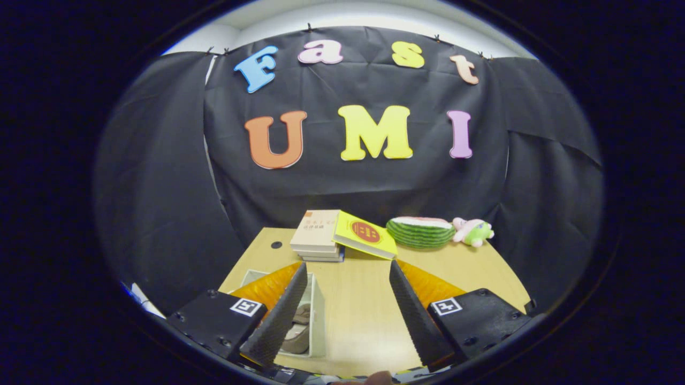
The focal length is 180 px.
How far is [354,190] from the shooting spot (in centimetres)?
83.2

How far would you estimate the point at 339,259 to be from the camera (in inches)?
24.17

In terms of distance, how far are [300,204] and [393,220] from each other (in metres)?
0.466

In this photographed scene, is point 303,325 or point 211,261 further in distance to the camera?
point 211,261

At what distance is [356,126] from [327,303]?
0.780 meters

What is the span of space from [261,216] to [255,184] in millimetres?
231

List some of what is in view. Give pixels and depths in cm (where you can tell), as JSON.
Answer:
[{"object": "white open storage box", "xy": [319, 315]}, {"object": "grey-brown shoe", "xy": [298, 332]}, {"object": "wooden table", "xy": [364, 315], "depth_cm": 37.9}]

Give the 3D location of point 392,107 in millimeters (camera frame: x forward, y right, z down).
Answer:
(672, 195, -474)

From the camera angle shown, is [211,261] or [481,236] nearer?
[481,236]

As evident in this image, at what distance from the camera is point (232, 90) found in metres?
0.583

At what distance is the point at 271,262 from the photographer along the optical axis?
0.609 meters

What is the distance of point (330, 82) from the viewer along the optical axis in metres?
0.617

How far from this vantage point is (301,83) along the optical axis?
61.0 cm

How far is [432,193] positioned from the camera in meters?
0.836

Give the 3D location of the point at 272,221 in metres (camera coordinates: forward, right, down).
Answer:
(0.938, -0.441, 0.146)

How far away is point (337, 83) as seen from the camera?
62.0cm

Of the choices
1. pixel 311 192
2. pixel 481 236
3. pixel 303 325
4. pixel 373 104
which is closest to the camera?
pixel 303 325

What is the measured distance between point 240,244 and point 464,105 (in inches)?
67.21
